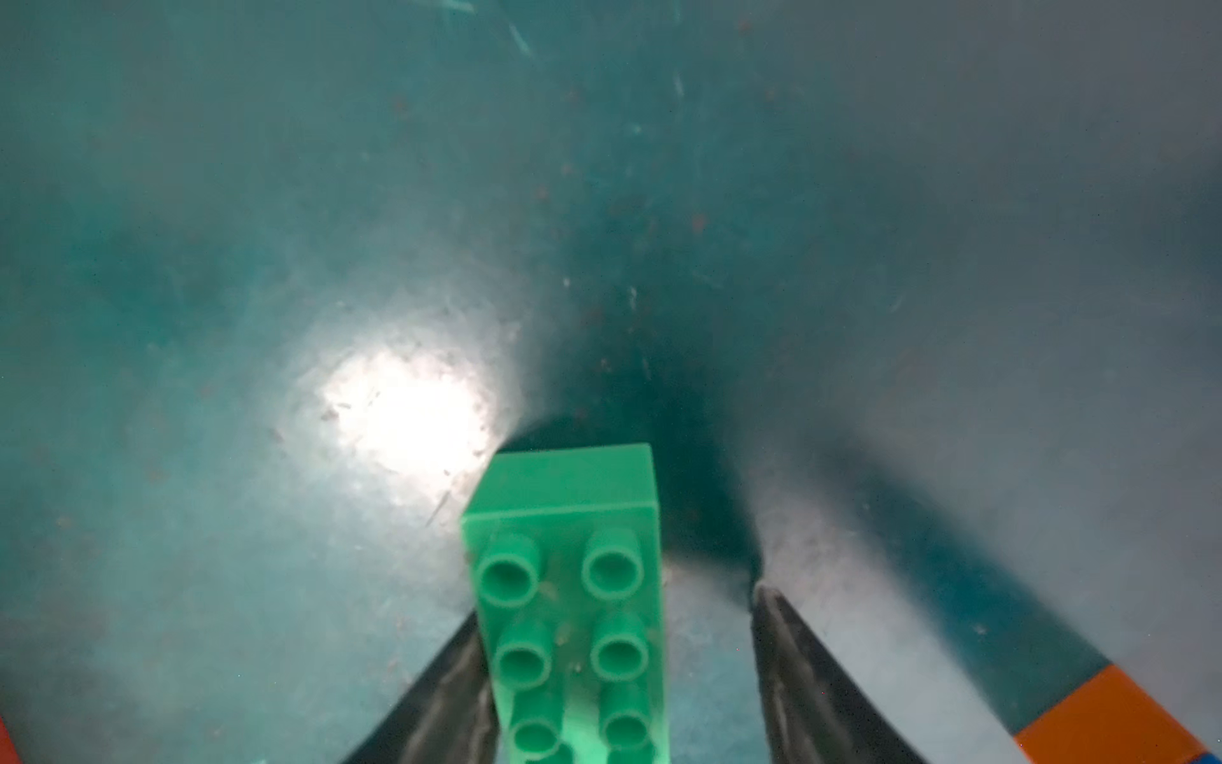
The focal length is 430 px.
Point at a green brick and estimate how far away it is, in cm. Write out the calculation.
Position in the image: (562, 513)
Opposite edges: (477, 612), (661, 603)
Apparent size = √((661 - 477)² + (612 - 603)²) = 184 px
Actual size ≈ 3.1 cm
Depth = focal length × actual size / apparent size = 430 × 3.1 / 184 = 7.2 cm
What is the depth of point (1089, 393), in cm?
9.0
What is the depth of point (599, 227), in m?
0.08
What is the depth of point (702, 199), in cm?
7.6
